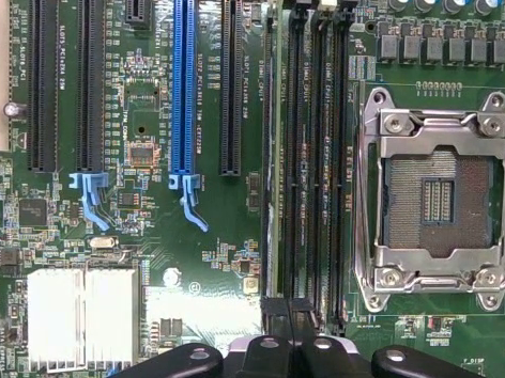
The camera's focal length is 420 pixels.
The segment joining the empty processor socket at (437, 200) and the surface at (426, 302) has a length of 0.049 m.
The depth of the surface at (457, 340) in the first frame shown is 0.197 m.
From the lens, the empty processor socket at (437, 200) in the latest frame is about 0.191 m away.
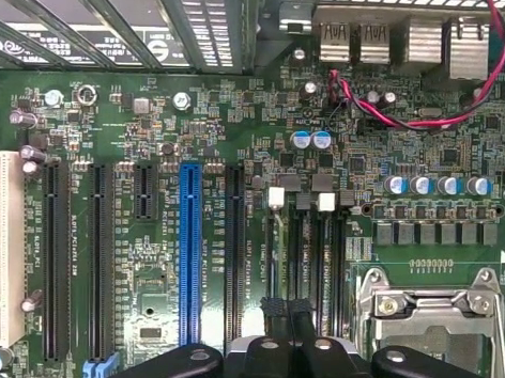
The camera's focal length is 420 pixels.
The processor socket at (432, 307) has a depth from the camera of 0.198 m.
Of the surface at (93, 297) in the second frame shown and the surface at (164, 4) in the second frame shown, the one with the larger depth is the surface at (93, 297) in the second frame shown.
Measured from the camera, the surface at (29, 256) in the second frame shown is 0.201 m away.
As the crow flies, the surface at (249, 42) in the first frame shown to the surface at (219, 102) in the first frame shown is 0.031 m.
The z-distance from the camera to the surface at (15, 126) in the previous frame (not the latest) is 0.190 m.
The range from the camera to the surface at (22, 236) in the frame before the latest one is 0.192 m.
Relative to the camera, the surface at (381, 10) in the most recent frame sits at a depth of 0.165 m.
